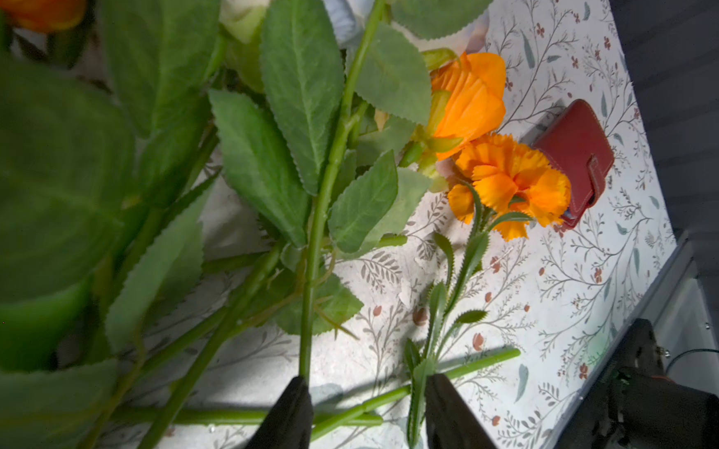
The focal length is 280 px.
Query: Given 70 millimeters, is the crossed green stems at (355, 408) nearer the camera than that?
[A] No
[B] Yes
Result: A
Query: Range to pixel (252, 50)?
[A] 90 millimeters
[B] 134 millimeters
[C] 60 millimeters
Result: A
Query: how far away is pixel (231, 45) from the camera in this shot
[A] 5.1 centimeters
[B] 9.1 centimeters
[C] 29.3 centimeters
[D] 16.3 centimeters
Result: B
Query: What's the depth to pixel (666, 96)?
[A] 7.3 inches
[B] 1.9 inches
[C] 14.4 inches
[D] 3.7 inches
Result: C
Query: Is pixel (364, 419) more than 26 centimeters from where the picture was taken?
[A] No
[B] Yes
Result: A
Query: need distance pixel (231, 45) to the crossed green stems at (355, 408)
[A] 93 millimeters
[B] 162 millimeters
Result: B
